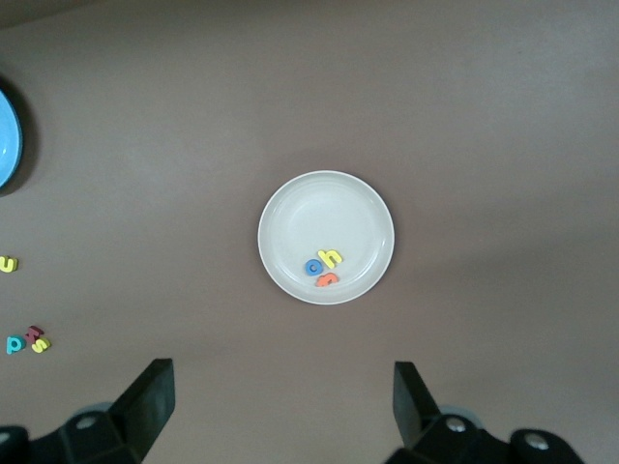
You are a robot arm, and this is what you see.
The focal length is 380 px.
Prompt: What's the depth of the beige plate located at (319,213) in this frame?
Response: about 55.9 cm

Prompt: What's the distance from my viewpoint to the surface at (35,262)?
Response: about 60.2 cm

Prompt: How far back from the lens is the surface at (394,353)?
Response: about 59.2 cm

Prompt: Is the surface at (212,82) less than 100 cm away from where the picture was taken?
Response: yes

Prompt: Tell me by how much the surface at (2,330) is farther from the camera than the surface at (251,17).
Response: about 10.3 cm

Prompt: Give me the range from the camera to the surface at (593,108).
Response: about 51.6 cm

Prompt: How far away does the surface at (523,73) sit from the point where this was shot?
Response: about 51.4 cm

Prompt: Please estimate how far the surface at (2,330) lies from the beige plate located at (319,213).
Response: about 57.1 cm

